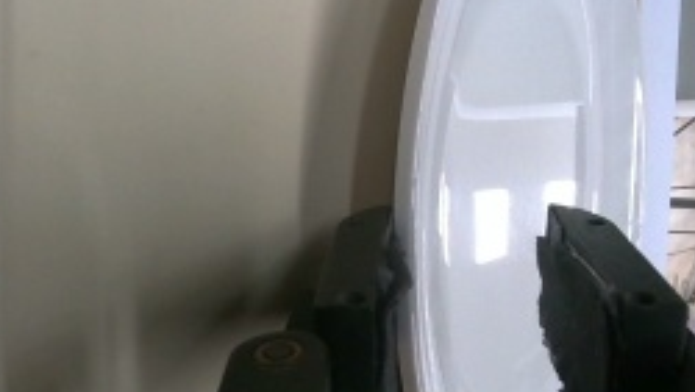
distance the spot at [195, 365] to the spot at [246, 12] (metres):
0.05
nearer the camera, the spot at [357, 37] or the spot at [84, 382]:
spot at [84, 382]
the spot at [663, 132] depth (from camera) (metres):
0.40
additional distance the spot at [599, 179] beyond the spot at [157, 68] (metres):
0.15
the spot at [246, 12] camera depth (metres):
0.10
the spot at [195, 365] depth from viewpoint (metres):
0.09
